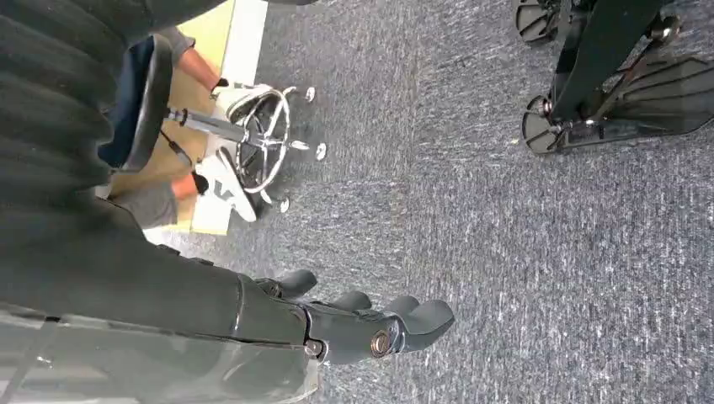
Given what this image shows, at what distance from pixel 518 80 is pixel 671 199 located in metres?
0.292

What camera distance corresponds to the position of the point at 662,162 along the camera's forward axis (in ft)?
1.516

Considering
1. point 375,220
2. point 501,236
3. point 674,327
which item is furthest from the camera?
point 375,220

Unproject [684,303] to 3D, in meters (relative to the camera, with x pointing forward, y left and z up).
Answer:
(0.427, -0.388, -0.117)

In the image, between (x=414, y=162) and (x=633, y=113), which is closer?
(x=633, y=113)

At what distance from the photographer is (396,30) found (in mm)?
849

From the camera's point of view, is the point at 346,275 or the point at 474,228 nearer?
the point at 474,228

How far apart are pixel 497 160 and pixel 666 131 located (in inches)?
8.96

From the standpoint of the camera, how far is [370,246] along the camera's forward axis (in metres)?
0.815

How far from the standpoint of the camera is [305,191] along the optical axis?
1.020 meters

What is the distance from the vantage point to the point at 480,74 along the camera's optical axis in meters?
0.674

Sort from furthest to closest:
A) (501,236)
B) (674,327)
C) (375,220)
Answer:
(375,220)
(501,236)
(674,327)

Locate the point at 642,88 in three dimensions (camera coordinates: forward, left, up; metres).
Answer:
(0.478, -0.379, 0.154)

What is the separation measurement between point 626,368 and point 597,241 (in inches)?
6.42

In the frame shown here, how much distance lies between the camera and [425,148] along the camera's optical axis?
2.427 feet

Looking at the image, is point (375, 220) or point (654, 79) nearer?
point (654, 79)

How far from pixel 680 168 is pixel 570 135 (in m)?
0.135

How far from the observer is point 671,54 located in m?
0.470

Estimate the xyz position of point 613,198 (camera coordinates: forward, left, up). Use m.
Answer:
(0.495, -0.351, 0.009)

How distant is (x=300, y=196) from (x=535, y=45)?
0.675 meters

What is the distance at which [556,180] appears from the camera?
551 millimetres

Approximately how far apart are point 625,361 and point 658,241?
158 millimetres

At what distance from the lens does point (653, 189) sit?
1.524 ft
